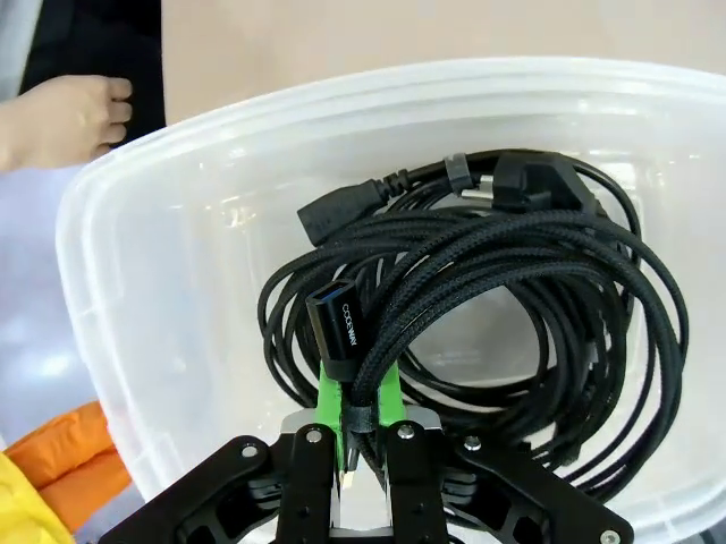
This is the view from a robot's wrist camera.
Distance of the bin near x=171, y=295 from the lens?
Roughly 8.4 in
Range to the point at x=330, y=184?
Roughly 8.9 in
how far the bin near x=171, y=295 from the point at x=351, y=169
Roughly 4.8 in
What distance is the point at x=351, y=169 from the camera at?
Roughly 8.6 in
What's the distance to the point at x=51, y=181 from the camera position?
Roughly 51.8 in
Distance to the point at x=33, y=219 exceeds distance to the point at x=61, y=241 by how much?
Roughly 48.8 in
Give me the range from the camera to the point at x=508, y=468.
Roughly 3.5 in
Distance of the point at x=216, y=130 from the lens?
Roughly 5.0 in
